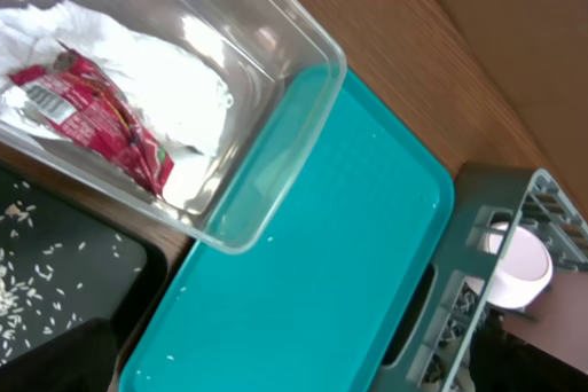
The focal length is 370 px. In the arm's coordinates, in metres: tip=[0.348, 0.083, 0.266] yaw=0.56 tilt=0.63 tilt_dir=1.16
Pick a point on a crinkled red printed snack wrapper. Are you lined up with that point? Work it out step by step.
Crinkled red printed snack wrapper: pixel (78, 99)
Spot straight below the gripper: (134, 213)
Error right in the image: about -0.040 m
Error up in the image: about 0.087 m
Image right, in the arm's axes = (cos(yaw), sin(yaw)) = (cos(0.56), sin(0.56)) = (0.847, 0.531)
Image up, in the arm's axes = (-sin(yaw), cos(yaw)) = (-0.531, 0.847)
Move = error right * image right + error up * image up = -0.040 * (0.847, 0.531) + 0.087 * (-0.531, 0.847) = (-0.080, 0.052) m
New position = tip + move = (0.348, 0.083) + (-0.080, 0.052) = (0.268, 0.135) m
Length of the move = sqrt((-0.080)^2 + 0.052^2) = 0.095 m
Lined up (within 0.02 m)? 0.095 >= 0.02, so no
